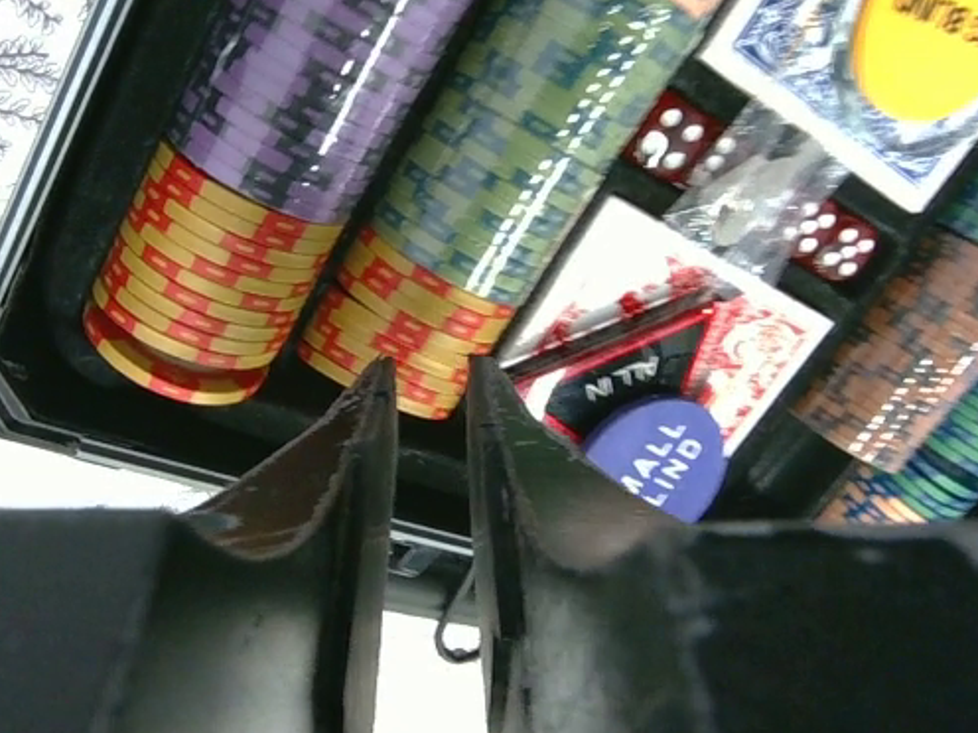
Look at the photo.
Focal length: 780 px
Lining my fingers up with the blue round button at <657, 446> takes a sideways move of 59 mm right.
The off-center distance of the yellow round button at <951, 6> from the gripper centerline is 115 mm right.
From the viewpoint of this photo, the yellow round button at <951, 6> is 168 mm away.
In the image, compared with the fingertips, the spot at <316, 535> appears lower.
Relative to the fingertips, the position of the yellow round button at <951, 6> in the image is higher.
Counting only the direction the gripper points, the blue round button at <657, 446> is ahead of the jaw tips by 16 mm.
